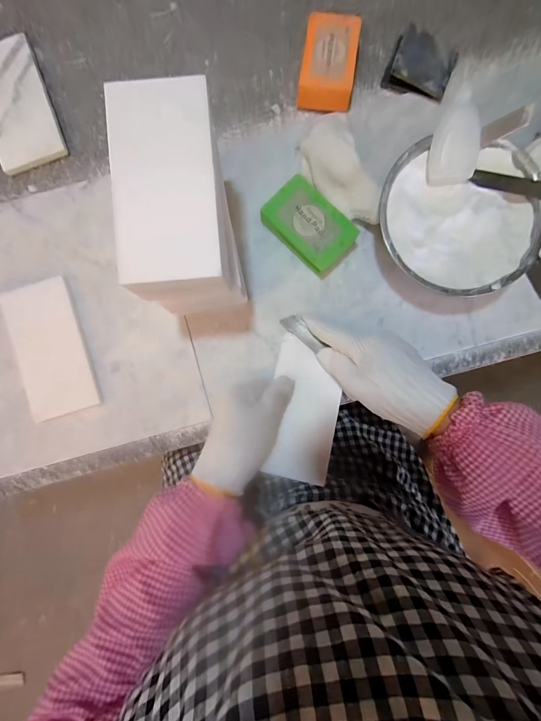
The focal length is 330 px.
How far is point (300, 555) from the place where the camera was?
21.3 centimetres

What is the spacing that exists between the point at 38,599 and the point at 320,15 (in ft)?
6.069

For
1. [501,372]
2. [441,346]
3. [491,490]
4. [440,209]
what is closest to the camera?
[491,490]

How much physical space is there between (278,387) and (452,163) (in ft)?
0.937

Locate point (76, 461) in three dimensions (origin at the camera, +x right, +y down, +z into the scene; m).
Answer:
(-0.226, 0.117, 0.380)

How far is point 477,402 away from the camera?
26.3cm

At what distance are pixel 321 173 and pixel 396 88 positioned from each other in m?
0.157

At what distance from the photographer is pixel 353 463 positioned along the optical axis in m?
0.406

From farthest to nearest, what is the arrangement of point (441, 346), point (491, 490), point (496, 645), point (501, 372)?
1. point (501, 372)
2. point (441, 346)
3. point (491, 490)
4. point (496, 645)

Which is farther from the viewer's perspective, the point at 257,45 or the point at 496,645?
the point at 257,45

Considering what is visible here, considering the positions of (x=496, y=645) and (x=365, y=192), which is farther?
(x=365, y=192)

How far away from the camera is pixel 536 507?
24.7cm

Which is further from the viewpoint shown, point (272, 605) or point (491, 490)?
point (491, 490)

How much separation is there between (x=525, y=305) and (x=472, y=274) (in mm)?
96

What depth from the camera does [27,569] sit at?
1252 millimetres

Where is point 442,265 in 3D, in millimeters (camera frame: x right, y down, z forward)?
(176, -97, 334)

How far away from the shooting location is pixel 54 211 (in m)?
0.379

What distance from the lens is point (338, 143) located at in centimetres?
33.9

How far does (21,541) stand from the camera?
1.240 metres

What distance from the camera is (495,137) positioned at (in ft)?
1.075

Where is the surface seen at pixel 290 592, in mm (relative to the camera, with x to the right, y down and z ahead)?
(11, 126, 178)

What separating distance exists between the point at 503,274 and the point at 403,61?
0.890 ft

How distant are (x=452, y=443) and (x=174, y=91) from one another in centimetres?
34.2
